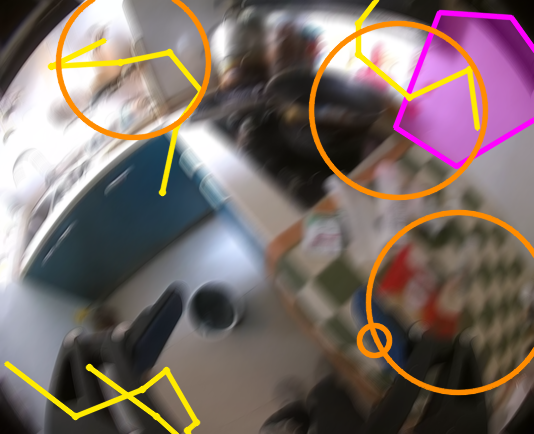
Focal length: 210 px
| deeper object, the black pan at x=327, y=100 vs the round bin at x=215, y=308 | round bin |
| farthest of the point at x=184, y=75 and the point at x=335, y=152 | point at x=184, y=75 |
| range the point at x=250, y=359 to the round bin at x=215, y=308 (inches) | 13.1 |
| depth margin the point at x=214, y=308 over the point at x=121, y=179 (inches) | 8.5 |
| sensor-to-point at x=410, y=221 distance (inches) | 13.6 |
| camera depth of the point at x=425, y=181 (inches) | 15.3 |
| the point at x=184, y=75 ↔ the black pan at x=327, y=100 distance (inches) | 23.8 |
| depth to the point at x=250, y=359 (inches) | 35.3 |
